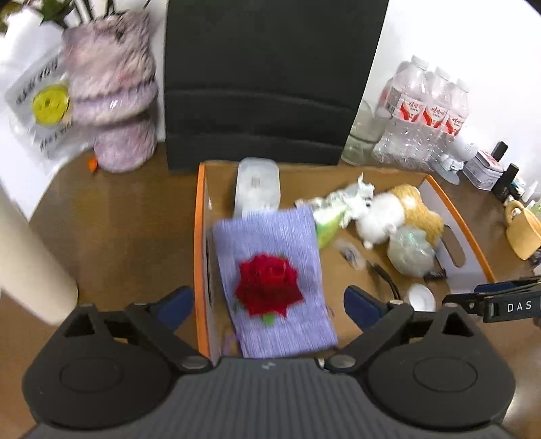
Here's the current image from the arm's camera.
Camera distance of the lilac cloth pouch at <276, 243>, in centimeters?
23 centimeters
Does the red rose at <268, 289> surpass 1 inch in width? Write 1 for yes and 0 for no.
1
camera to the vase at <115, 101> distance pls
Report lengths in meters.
0.24 meters
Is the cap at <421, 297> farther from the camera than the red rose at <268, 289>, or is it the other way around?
The cap
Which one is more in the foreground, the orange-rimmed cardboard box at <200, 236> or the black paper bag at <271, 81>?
The orange-rimmed cardboard box
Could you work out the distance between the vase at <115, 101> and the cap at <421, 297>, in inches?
17 inches
